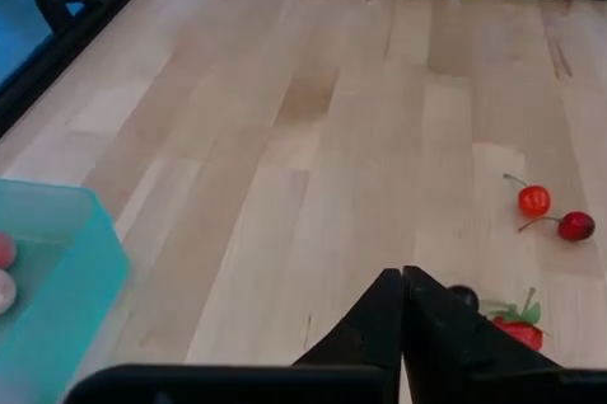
- Turn this photo 90° to the right: does the teal tupperware end up above or below the small red fruit at pixel (x=577, y=225)?
- above
- A caption banner slides in from one edge of the photo. From which edge, bottom or top, must it come to cover the teal tupperware before the small red fruit at pixel (x=577, y=225)?
- bottom
- In an upside-down mirrored copy of this picture, flipped only top to bottom, which half holds the small red fruit at pixel (x=577, y=225): right or left?
- right
- Suppose the teal tupperware gets bumped leftward in the photo. Does that move it toward the centre?
- no
